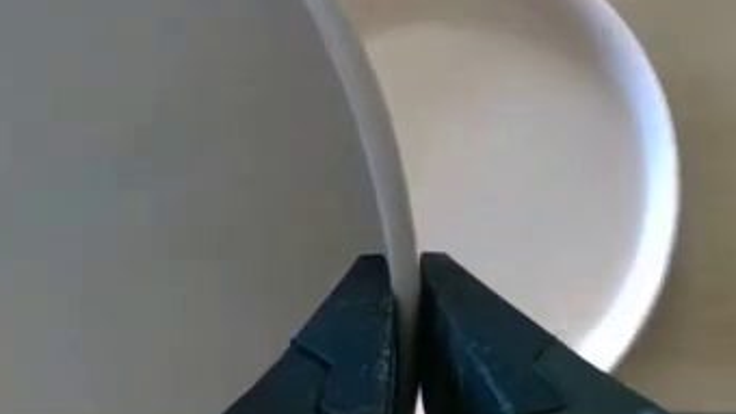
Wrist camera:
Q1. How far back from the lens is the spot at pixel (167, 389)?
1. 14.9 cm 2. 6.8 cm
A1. 1. 14.9 cm

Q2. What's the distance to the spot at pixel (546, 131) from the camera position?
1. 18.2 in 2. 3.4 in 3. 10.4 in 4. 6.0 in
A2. 3. 10.4 in

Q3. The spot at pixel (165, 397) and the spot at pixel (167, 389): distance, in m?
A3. 0.002 m

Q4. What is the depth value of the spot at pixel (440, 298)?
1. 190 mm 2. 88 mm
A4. 2. 88 mm

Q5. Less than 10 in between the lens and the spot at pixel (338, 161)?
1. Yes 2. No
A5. 1. Yes

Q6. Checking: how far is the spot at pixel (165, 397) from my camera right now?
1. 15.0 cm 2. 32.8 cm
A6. 1. 15.0 cm

